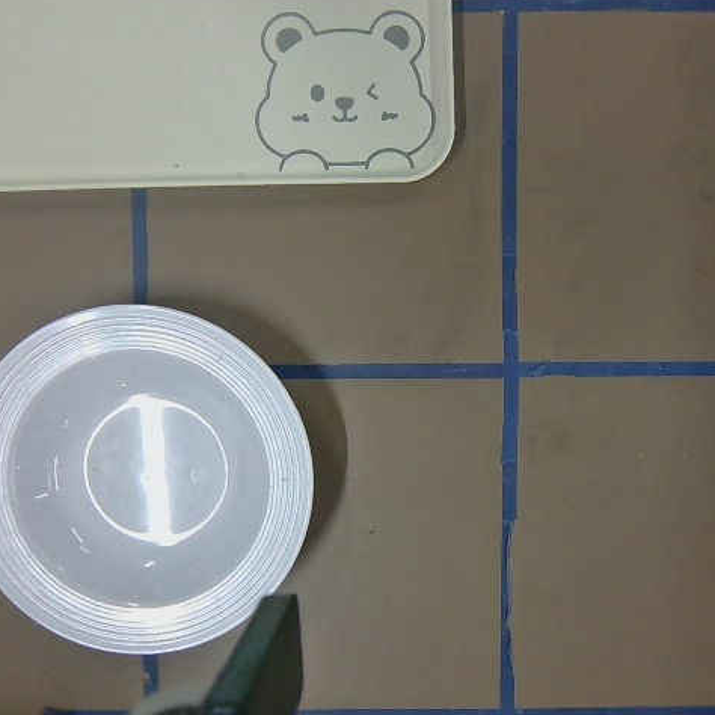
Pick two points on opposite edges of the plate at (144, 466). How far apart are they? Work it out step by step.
Actual size: about 22.4 cm
Edge pixels: (141, 306), (141, 652)
Apparent size = 652 - 306 = 346 px
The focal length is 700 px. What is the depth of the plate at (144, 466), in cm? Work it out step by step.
Depth = focal length * actual size / apparent size = 700 * 22.4 / 346 = 45.3 cm
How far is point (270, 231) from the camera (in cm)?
46.5
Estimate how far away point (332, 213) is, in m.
0.465
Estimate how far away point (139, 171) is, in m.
0.461
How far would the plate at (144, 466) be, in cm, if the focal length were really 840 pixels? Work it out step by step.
Depth = focal length * actual size / apparent size = 840 * 22.4 / 346 = 54.4 cm
